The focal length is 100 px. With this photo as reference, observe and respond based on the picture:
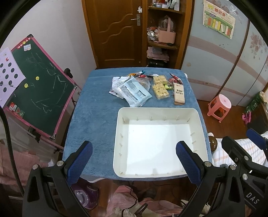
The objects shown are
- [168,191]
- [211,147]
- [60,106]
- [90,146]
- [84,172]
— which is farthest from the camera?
[168,191]

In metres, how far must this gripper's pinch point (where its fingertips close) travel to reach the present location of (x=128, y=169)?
0.265

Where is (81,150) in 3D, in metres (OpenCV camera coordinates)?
(-0.049, 0.035, 0.085)

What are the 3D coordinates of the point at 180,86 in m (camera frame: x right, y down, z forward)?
(0.254, -0.146, 0.502)

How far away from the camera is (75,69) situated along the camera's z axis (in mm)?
1132

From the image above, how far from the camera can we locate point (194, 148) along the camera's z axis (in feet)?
1.130

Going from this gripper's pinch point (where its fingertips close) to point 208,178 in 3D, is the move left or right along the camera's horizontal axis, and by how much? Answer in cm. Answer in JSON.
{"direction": "right", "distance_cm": 5.5}

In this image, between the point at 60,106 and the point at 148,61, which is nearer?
the point at 60,106

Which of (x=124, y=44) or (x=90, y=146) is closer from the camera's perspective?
(x=90, y=146)

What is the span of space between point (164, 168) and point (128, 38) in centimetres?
163.3

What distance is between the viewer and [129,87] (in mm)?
470

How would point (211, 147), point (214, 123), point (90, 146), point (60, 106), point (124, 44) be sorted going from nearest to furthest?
1. point (90, 146)
2. point (211, 147)
3. point (60, 106)
4. point (214, 123)
5. point (124, 44)

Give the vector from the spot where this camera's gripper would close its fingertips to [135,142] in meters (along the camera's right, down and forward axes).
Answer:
(0.009, 0.078, 0.261)

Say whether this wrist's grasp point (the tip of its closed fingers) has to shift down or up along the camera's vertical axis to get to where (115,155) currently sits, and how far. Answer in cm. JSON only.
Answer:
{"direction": "down", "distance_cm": 9.5}

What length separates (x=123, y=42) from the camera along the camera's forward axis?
131.3 centimetres

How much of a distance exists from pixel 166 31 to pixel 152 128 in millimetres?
980

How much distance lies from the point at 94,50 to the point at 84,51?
0.911 ft

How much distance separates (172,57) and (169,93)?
0.746 meters

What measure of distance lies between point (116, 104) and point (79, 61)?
3.830ft

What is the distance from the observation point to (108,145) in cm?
38.7

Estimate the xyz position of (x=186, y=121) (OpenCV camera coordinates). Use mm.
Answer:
(241, 38, 421)

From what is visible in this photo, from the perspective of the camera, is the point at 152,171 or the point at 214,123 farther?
the point at 214,123

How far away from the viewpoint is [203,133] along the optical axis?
304 mm

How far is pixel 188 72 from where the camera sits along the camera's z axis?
986 mm

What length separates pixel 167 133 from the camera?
0.403 m

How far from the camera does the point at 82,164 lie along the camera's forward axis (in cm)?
8.3

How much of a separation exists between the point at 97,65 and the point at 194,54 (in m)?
1.609
